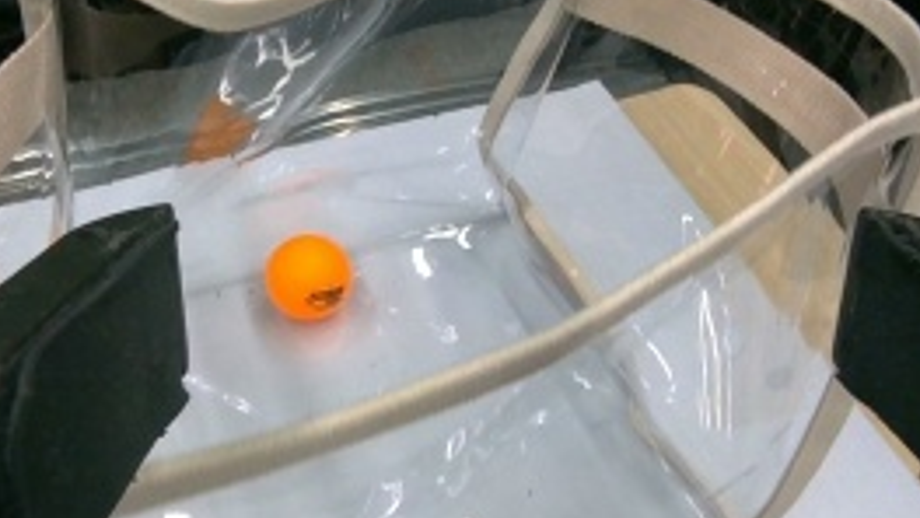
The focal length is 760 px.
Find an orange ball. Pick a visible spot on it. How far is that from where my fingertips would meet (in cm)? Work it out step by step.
Where the fingertips would meet: pixel (506, 253), depth ≈ 11.2 cm
Orange ball: pixel (309, 274), depth ≈ 35.3 cm
Ahead = object depth − fingertip depth = 35.3 − 11.2 = 24.1 cm
Right of the fingertips ≈ -7.2 cm
Down from the fingertips ≈ 2.8 cm
Straight-line distance = √(ahead² + right² + down²) = √(24.1² + (-7.2)² + 2.8²) = 25.3 cm
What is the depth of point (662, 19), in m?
0.307
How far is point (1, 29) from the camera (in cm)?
21.3
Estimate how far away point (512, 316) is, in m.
0.380
